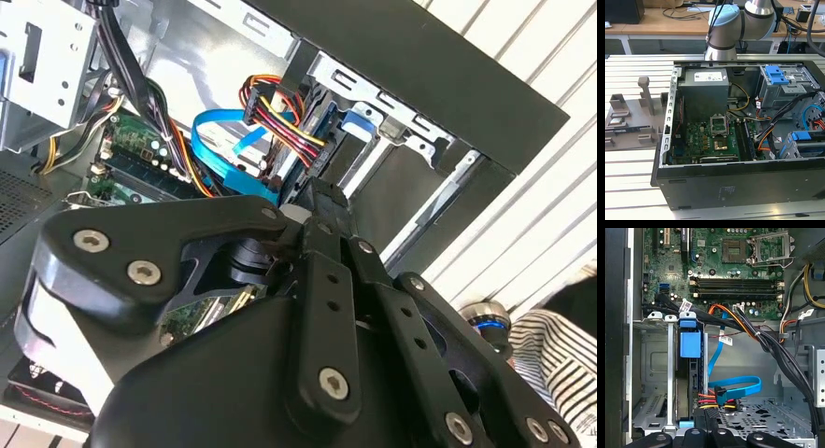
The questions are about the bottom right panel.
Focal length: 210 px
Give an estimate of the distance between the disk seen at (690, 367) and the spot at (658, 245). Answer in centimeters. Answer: 24.0
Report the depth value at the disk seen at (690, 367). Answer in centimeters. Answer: 22.2
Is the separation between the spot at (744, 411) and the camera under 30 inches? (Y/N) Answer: Y.
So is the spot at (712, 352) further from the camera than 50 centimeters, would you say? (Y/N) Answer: N.
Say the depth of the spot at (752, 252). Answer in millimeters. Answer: 373
